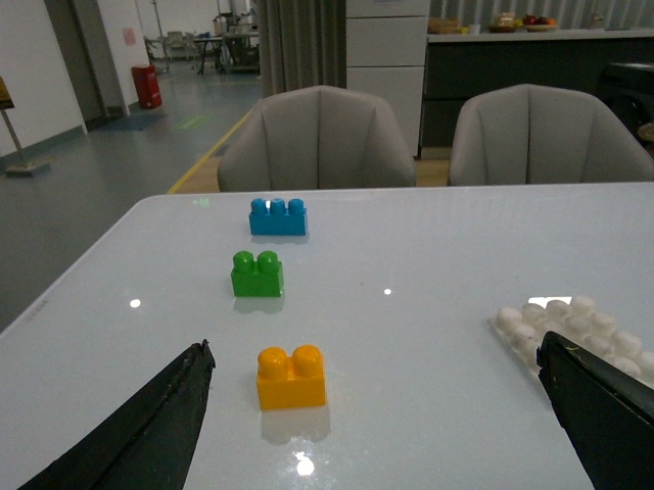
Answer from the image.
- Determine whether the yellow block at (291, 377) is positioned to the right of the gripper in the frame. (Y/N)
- N
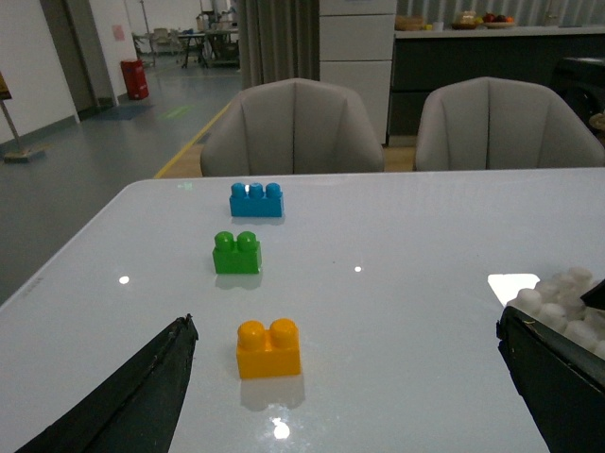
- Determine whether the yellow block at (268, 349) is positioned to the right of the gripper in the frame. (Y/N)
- N
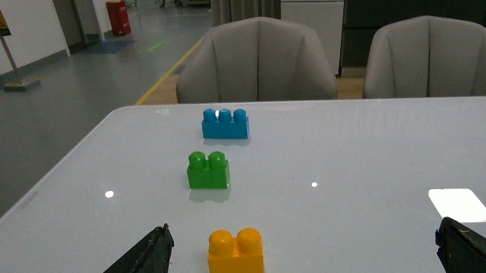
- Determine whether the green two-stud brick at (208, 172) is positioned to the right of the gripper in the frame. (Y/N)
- N
